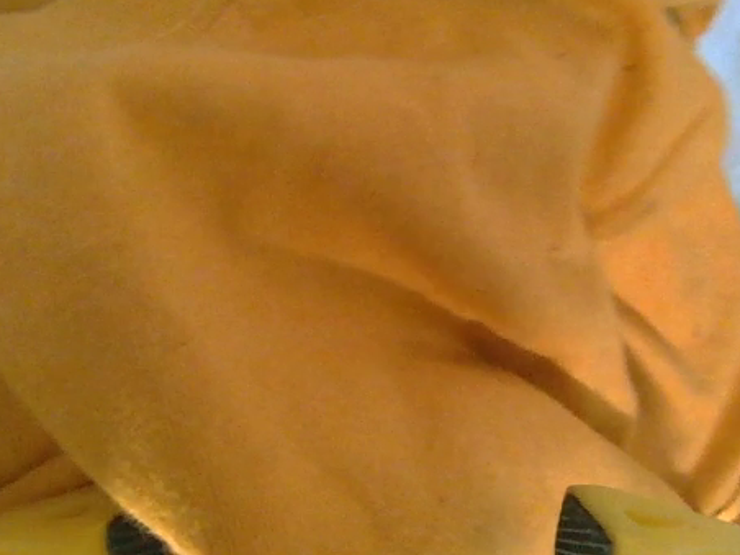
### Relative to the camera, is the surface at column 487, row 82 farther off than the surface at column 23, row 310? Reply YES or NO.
YES

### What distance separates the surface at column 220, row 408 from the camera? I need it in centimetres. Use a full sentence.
The distance between the camera and the surface at column 220, row 408 comes out to 8.9 cm.

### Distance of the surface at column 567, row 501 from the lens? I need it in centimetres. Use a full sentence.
From where the picture was taken, the surface at column 567, row 501 is about 9.0 cm away.

